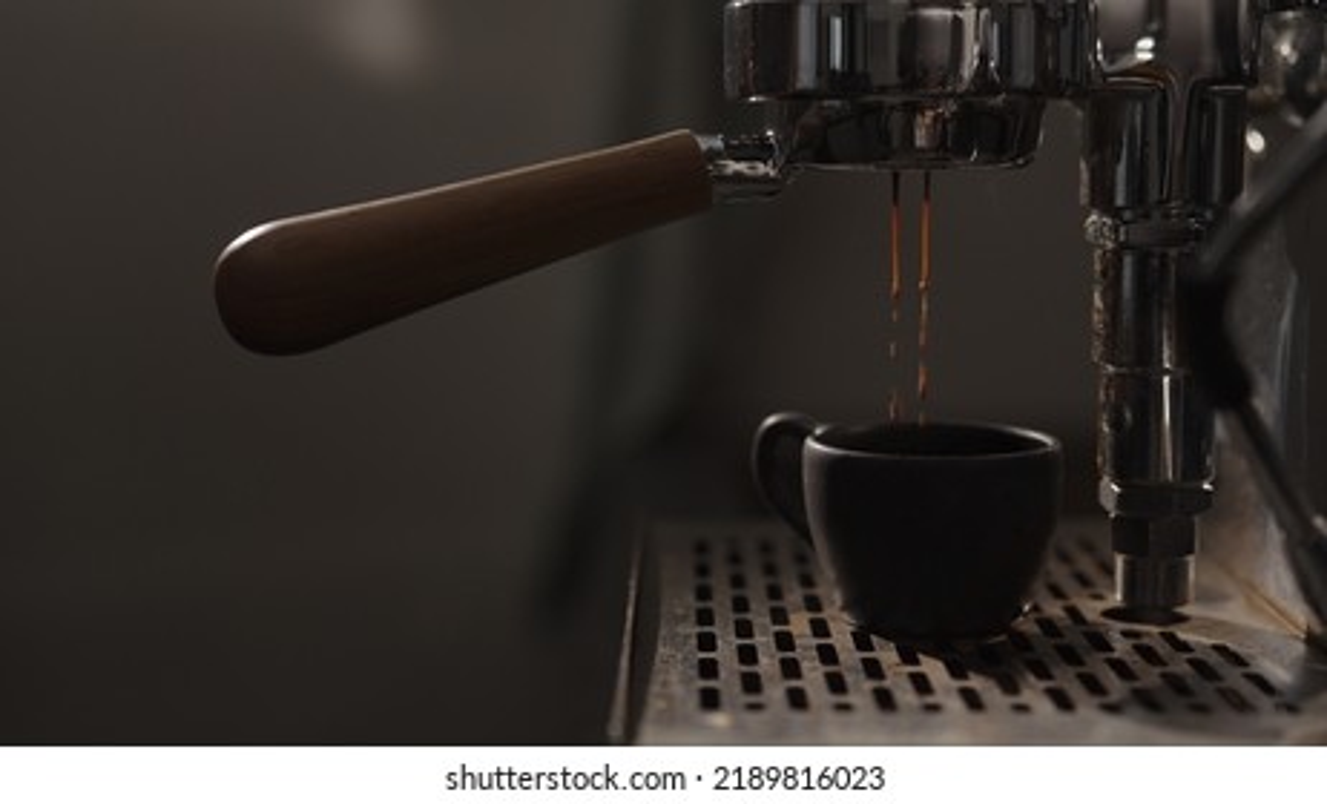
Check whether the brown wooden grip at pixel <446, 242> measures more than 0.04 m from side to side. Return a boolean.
false

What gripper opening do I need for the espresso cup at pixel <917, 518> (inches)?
2.2

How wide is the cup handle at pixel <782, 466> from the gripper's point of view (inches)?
0.5

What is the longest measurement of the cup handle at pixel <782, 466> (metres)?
0.036

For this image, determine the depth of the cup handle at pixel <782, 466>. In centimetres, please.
70.6

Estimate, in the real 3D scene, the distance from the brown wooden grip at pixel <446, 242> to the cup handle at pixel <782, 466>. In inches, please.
5.3

